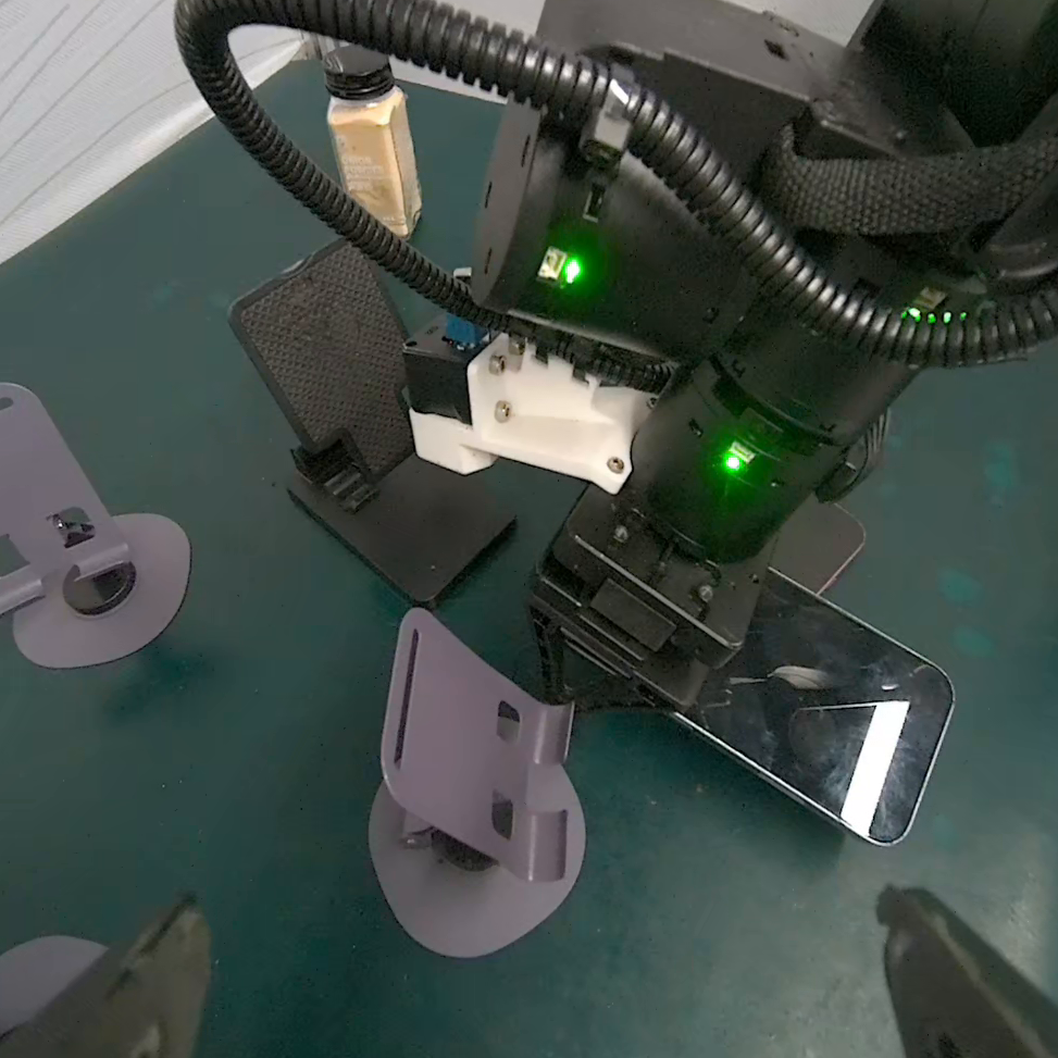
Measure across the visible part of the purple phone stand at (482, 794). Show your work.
True size ≈ 10.4 cm
Endpoints: (461, 957), (498, 674)
Apparent size = √((498 - 461)² + (957 - 674)²) = 285 px
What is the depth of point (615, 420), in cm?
24.6
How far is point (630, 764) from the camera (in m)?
0.31
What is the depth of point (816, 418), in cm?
19.1
